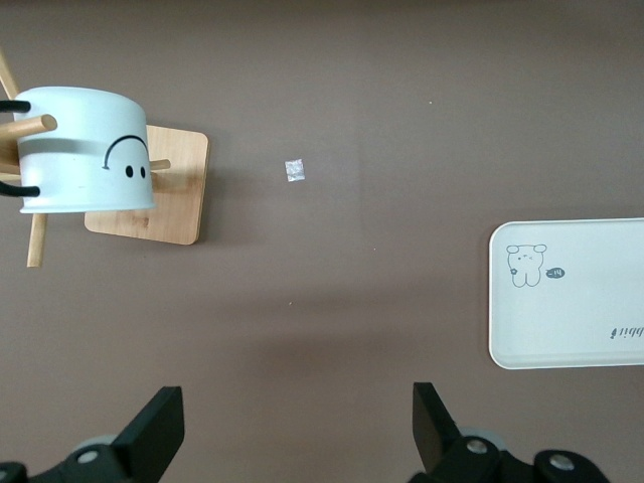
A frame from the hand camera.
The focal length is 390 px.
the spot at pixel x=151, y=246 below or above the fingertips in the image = Above.
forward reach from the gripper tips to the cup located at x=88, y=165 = 11.6 centimeters.
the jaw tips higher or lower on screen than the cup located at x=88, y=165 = Lower.
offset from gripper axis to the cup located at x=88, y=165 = 15.6 centimeters to the left, 10.9 centimeters up.
